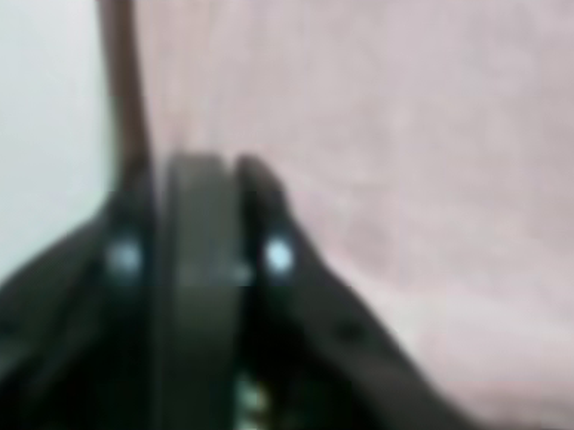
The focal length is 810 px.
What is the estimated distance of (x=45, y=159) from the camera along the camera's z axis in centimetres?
11.3

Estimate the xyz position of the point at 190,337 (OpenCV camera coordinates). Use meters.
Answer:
(-0.012, 0.015, 0.094)

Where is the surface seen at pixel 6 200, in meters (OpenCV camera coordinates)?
(-0.040, -0.002, 0.112)

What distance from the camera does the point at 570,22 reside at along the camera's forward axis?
131 mm

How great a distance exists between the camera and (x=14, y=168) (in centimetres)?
11.2

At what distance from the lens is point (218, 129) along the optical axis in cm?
12.2

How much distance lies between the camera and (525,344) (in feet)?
0.428

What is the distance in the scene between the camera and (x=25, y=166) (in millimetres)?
112

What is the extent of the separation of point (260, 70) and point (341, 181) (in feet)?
0.069

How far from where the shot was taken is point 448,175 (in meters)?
0.130

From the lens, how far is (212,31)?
122 millimetres

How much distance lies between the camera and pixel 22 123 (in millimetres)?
112

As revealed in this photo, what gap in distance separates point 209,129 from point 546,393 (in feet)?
0.216

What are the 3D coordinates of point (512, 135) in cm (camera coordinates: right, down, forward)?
(3.4, -1.2, 13.1)
